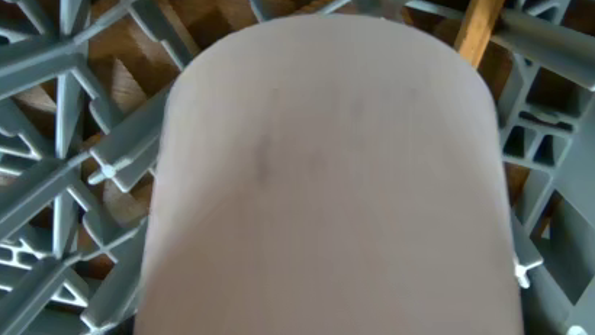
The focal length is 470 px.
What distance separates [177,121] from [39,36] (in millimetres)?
120

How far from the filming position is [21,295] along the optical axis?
0.209m

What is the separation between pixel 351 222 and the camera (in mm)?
66

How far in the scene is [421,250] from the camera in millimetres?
66

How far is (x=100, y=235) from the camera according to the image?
0.214m

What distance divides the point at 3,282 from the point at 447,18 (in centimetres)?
23.3

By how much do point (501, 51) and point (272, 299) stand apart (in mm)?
153

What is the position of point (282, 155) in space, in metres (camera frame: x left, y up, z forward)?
(0.002, 0.002, 0.071)

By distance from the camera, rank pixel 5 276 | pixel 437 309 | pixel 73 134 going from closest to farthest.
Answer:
pixel 437 309 < pixel 73 134 < pixel 5 276

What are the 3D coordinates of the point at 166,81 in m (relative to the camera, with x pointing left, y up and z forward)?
(0.055, 0.036, 0.202)

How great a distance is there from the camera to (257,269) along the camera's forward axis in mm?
66

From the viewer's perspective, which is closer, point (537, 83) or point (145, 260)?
point (145, 260)

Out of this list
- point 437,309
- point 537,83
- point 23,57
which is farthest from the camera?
point 537,83

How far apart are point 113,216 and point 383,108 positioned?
0.184 metres

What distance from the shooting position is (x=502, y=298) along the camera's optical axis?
0.071 meters

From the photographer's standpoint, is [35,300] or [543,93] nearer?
[543,93]

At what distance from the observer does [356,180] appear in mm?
69

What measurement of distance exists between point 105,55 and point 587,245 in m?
0.203

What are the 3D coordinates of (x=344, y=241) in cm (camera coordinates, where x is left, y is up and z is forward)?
(-0.7, -1.0, 6.5)

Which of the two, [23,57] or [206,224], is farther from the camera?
[23,57]

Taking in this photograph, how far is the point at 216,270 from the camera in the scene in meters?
0.068

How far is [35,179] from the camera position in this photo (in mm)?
191
